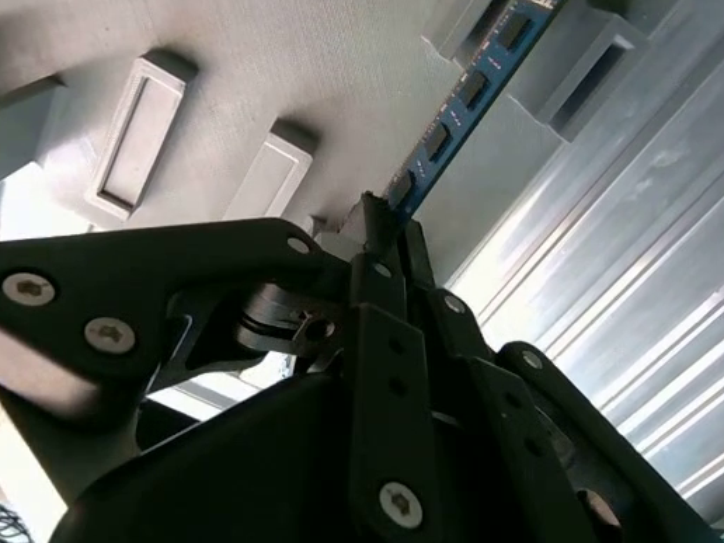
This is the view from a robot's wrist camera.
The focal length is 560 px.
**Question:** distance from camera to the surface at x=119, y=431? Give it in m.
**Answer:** 0.074

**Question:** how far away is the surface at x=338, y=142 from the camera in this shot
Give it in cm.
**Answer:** 19.6

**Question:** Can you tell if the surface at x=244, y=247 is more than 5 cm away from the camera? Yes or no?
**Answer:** yes

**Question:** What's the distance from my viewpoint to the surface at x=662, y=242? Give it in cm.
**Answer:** 22.2

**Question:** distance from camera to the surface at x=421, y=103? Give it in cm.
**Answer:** 18.9

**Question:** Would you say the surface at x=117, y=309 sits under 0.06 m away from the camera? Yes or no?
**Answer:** no

